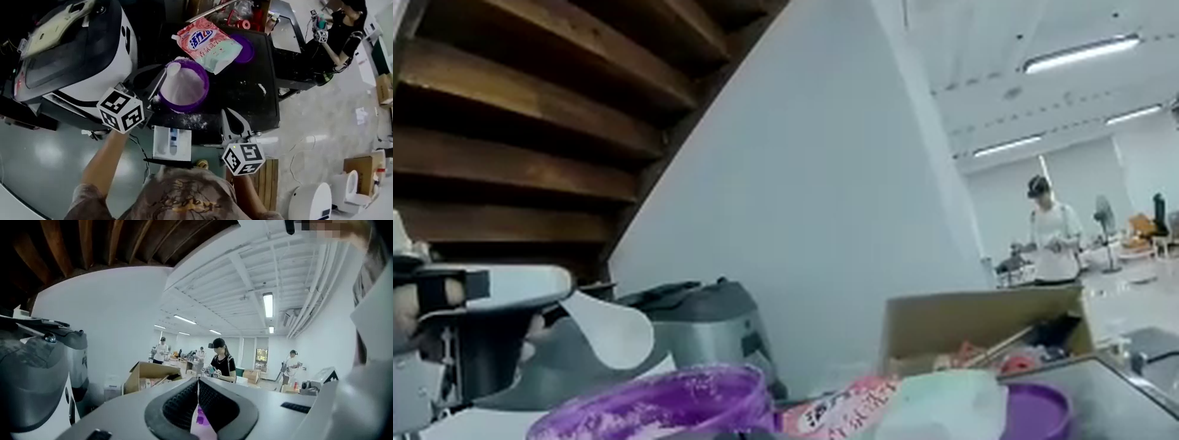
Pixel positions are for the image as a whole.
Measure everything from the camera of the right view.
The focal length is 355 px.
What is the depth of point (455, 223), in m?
1.14
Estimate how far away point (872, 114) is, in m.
1.39
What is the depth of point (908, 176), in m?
1.36
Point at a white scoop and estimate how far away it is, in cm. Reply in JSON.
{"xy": [616, 330], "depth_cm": 25.8}
